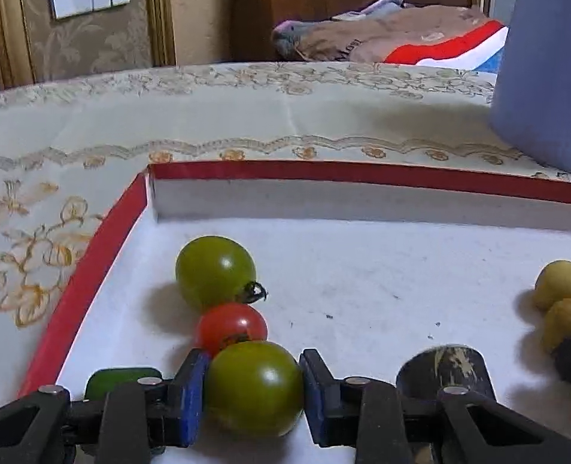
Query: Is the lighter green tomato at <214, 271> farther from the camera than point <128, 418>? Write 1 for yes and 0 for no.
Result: 1
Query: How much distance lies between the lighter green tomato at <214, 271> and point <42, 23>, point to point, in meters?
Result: They're about 0.777 m apart.
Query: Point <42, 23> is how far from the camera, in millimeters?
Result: It's about 688 mm away.
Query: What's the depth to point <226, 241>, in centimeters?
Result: I'd estimate 19.1 cm.
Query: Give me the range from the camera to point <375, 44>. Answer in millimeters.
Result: Roughly 978 mm.
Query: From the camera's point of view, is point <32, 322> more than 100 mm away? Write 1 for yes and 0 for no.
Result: 1
